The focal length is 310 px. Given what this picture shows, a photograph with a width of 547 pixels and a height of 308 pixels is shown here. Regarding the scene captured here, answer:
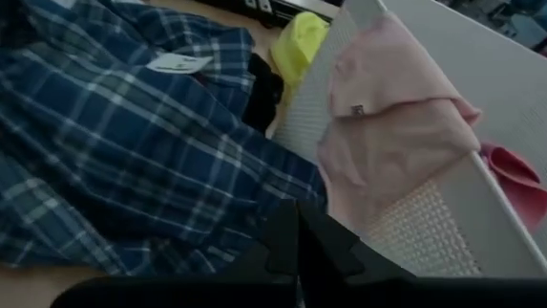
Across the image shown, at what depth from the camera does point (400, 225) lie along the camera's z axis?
20.0 cm

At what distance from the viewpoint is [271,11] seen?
57.3cm

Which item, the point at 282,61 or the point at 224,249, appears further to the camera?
the point at 282,61

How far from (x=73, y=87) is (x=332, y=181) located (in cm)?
20.6

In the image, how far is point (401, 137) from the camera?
201mm

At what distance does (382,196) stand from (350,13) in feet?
0.508

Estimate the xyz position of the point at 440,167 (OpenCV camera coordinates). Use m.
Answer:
(0.095, 0.008, 0.177)

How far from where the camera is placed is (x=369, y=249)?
70 millimetres

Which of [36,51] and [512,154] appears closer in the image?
[36,51]

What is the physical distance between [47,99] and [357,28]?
233 mm

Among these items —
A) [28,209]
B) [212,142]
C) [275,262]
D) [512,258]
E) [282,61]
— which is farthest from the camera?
[282,61]

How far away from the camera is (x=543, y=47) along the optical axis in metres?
2.340

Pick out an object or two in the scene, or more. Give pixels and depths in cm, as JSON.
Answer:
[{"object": "pale pink garment", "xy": [388, 127], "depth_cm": 21.1}]

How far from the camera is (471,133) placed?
6.50 inches

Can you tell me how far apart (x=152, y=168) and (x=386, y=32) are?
192 mm

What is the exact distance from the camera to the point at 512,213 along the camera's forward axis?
0.471 ft

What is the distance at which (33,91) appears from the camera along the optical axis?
0.200m

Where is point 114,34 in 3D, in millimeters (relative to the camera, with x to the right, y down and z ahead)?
(-138, -103, 263)
